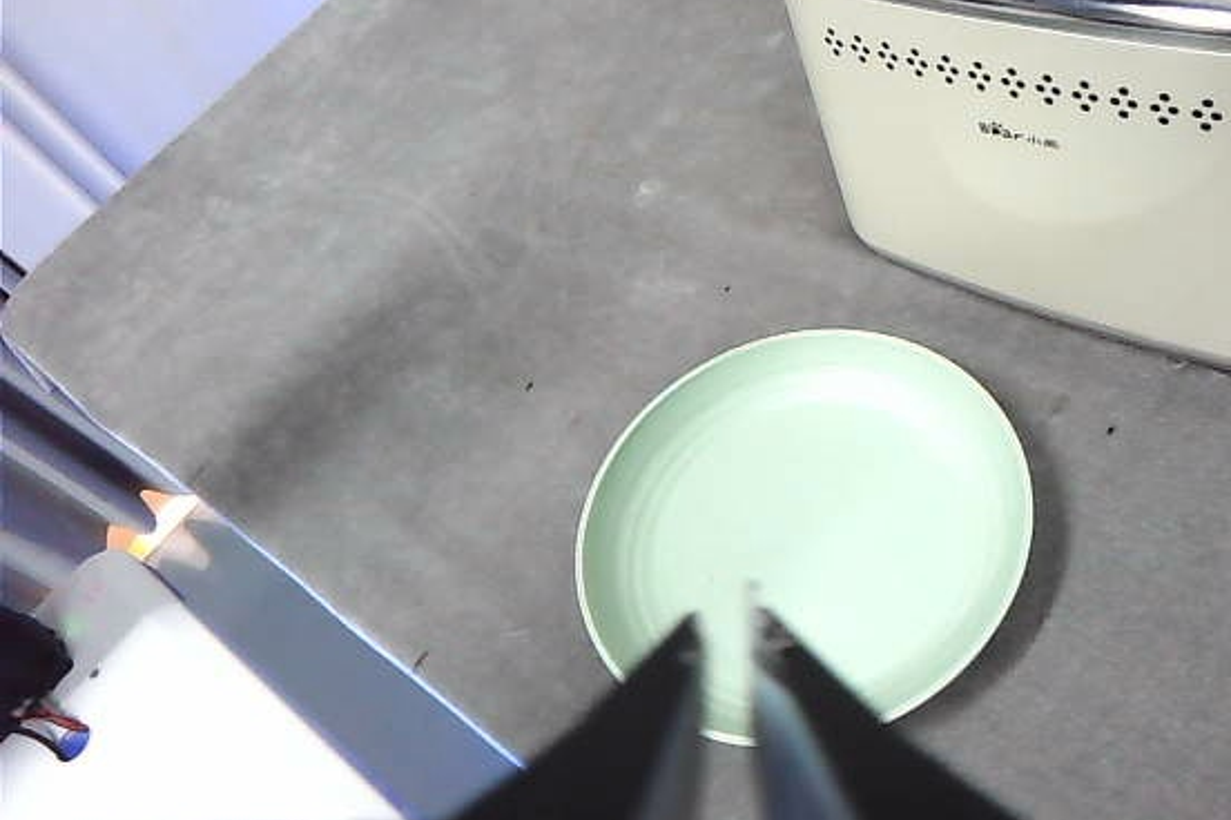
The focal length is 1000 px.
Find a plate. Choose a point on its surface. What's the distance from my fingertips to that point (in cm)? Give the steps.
Where the fingertips would meet: pixel (730, 636), depth ≈ 13.4 cm
Plate: pixel (808, 524), depth ≈ 44.3 cm
Forward = object depth − fingertip depth = 44.3 − 13.4 = 30.9 cm
Right of the fingertips ≈ 3.4 cm
Down from the fingertips ≈ 1.0 cm
Total distance = √(forward² + right² + down²) = √(30.9² + 3.4² + 1.0²) = 31.1 cm
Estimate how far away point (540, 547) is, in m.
0.49
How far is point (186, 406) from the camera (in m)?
0.63
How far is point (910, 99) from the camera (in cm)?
39.3
